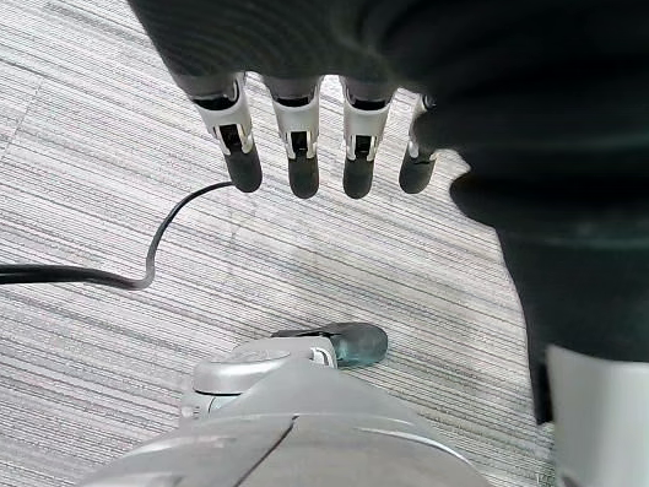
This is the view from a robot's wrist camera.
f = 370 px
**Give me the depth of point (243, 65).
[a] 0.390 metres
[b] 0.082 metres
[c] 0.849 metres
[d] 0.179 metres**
[b]

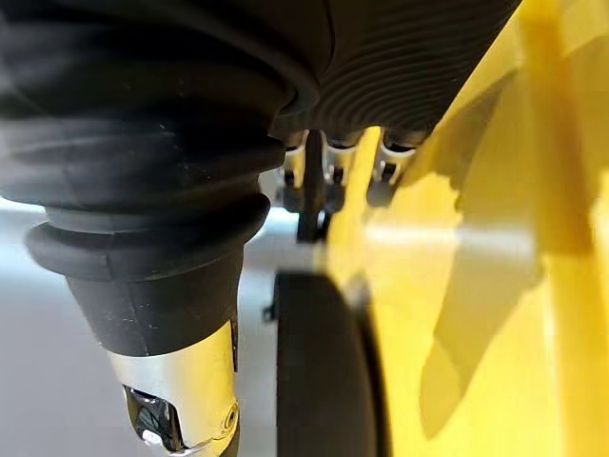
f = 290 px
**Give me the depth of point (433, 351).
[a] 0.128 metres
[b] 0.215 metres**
[a]

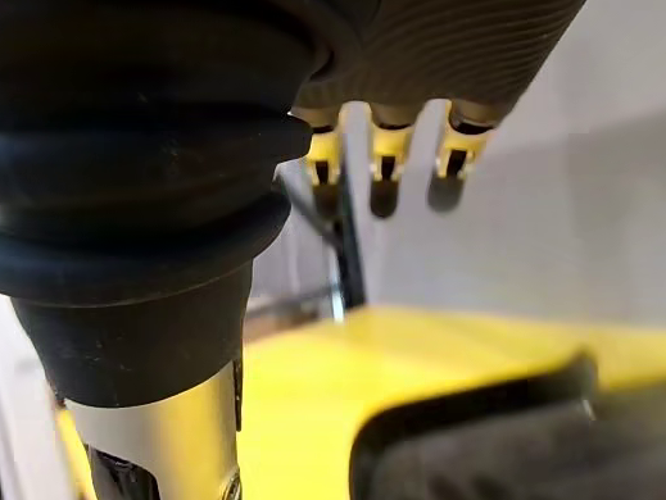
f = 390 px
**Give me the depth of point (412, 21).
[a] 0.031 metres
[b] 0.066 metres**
[b]

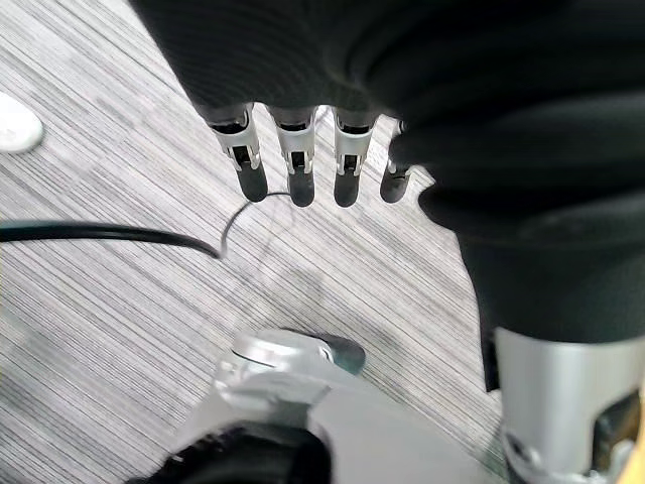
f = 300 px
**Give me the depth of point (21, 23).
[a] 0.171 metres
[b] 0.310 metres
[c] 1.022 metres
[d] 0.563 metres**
[d]

